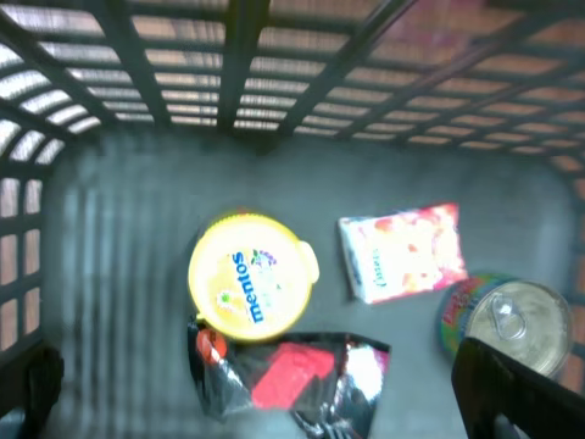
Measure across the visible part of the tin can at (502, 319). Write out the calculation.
True size ≈ 8.6 cm
Edge pixels: (442, 307), (571, 334)
Size in the image = √((571 − 442)² + (334 − 307)²) = 132 px
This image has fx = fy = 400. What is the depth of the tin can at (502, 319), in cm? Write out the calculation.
Depth = focal length × true size / size in the image = 400 × 8.6 / 132 = 26.1 cm
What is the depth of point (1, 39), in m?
0.12
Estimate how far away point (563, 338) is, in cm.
26.7
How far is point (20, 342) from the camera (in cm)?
23.9
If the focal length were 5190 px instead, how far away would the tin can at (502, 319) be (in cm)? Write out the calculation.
Depth = focal length × true size / size in the image = 5190 × 8.6 / 132 = 338.1 cm
